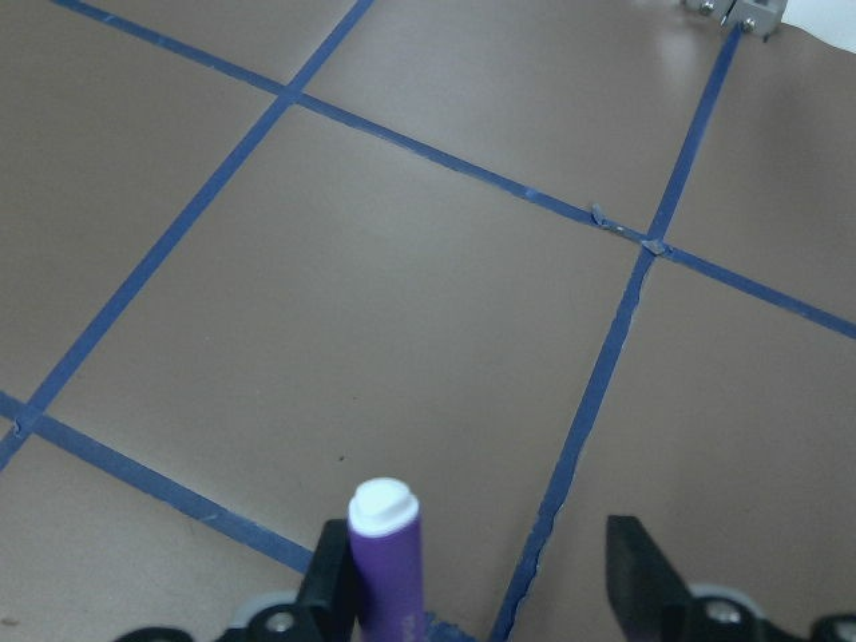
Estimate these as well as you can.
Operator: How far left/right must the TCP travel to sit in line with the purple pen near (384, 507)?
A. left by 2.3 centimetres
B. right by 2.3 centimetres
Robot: A
